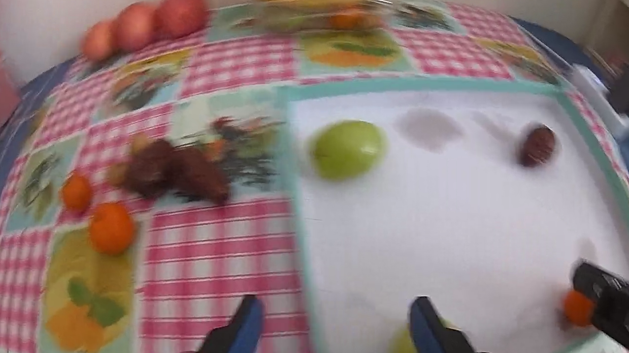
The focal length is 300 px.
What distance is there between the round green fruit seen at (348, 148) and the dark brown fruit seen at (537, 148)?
Around 6.2 inches
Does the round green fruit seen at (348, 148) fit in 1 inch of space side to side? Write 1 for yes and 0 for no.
0
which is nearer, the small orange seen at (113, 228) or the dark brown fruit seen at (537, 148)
The small orange
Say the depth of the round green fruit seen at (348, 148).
Around 7.2 inches
